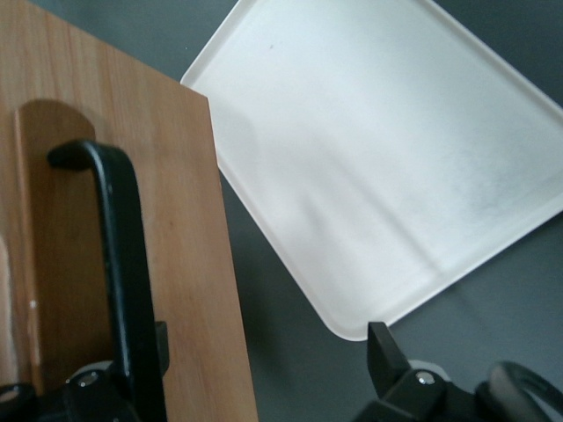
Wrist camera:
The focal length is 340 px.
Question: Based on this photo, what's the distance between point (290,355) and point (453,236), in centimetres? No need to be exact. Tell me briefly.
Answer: Looks like 21 cm.

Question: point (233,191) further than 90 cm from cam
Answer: No.

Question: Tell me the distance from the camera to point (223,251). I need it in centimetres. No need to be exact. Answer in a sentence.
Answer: I'd say 21 cm.

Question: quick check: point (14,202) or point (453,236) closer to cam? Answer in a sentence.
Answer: Point (14,202) is closer to the camera.

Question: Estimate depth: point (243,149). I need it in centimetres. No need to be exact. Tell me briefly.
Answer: Roughly 40 cm.

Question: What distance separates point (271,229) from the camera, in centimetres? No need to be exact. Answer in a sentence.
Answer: I'd estimate 38 cm.

